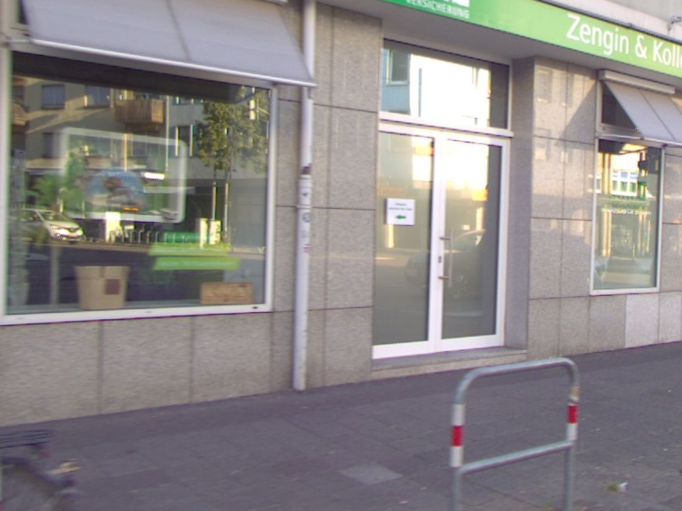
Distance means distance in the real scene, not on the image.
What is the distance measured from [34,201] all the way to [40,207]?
0.06 metres

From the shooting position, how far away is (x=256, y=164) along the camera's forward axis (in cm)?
712

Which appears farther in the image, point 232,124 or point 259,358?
point 232,124

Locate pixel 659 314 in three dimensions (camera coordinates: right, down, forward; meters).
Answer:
(4.12, 0.74, 10.26)

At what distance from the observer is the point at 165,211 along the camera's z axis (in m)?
6.74

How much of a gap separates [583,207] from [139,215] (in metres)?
5.14

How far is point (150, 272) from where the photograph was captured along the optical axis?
24.7ft

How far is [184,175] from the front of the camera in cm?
685

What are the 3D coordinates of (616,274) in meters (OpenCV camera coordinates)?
(3.41, 0.23, 9.82)

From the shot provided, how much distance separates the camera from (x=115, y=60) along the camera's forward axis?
6.04 metres

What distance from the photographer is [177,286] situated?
27.1 feet

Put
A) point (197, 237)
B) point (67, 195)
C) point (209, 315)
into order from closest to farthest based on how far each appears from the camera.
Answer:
point (67, 195) → point (209, 315) → point (197, 237)

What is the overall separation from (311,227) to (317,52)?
1.46 meters

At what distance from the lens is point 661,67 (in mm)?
9454

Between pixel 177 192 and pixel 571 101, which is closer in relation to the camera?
pixel 177 192

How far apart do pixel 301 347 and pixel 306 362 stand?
127 millimetres

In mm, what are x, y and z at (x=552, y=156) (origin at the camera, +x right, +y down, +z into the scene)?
(2370, -1056, 8915)

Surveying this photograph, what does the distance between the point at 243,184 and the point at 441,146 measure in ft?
7.33

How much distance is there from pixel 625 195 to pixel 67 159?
6882mm

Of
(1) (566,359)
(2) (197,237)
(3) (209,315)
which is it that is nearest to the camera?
(3) (209,315)

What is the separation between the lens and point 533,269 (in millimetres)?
8829

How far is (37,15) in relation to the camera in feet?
17.2

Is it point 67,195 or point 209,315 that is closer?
point 67,195
